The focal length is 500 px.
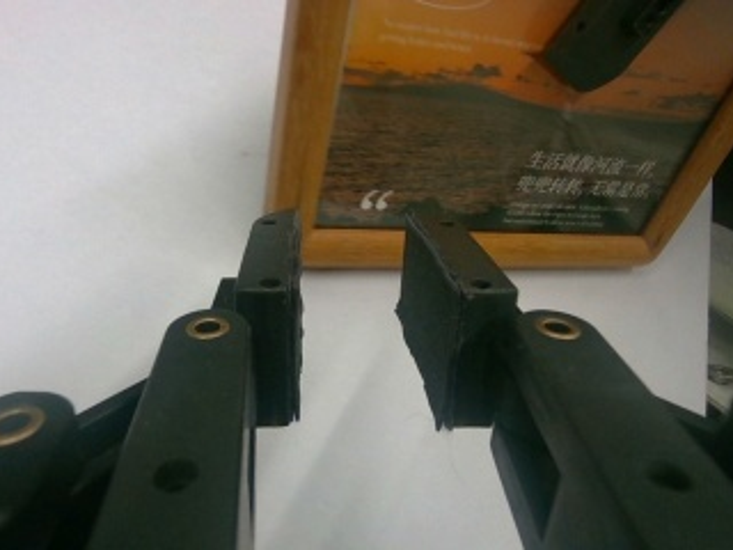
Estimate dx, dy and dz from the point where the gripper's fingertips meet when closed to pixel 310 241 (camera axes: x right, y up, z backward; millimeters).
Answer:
(-14, 7, -63)

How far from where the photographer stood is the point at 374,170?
0.555 ft

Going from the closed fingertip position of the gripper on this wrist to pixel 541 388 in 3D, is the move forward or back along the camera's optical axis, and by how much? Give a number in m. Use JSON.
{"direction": "back", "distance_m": 0.040}

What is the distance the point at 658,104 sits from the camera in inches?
7.35

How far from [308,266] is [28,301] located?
9.1cm

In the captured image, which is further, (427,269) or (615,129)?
(615,129)

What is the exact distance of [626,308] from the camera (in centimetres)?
22.0

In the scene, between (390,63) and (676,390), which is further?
(676,390)

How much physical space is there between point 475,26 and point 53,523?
0.158 m

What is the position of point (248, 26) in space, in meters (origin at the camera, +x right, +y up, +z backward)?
(-0.067, 0.141, -0.276)

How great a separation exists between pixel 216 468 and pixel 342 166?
0.128 meters

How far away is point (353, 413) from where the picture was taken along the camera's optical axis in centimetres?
15.2

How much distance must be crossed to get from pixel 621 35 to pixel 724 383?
20.9 cm

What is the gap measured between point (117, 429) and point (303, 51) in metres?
0.108

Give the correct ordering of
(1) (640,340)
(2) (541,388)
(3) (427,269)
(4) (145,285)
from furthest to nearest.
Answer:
(1) (640,340) → (4) (145,285) → (3) (427,269) → (2) (541,388)

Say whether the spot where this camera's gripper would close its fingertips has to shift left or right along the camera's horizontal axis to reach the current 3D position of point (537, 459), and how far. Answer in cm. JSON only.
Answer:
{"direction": "right", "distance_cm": 3.0}

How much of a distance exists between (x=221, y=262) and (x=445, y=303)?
106mm

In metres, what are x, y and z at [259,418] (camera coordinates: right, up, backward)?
(-0.018, -0.025, -0.084)

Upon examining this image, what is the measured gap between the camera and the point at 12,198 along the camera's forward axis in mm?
161

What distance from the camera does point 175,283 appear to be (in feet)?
0.527

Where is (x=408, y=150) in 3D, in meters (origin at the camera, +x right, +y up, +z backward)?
(0.014, 0.042, -0.169)

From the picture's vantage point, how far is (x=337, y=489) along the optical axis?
13.6cm

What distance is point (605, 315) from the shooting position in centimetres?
21.3

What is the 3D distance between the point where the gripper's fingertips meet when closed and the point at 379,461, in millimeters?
70

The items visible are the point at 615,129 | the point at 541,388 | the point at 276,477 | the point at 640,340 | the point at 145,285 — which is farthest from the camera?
the point at 640,340

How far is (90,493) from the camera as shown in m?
0.057

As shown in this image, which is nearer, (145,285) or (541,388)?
(541,388)
